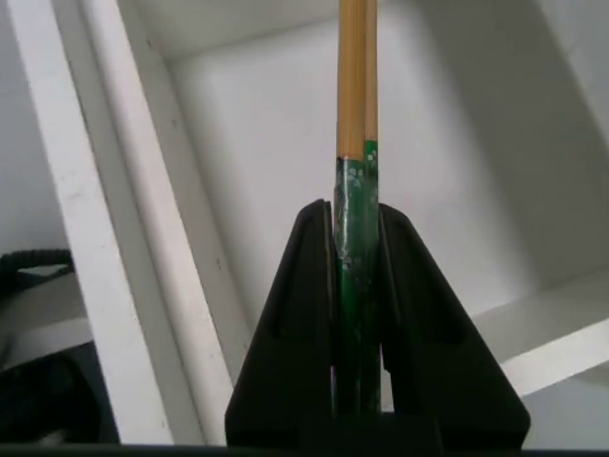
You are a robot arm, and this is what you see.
In terms of depth, which comes first from the camera: the point at <603, 188> or the point at <453, 392>?
Answer: The point at <453, 392>.
Need depth of the point at <487, 316> from the camera.
Answer: Roughly 318mm.
Give the depth of the point at <160, 220> relative to the camera.
Answer: Roughly 192mm.
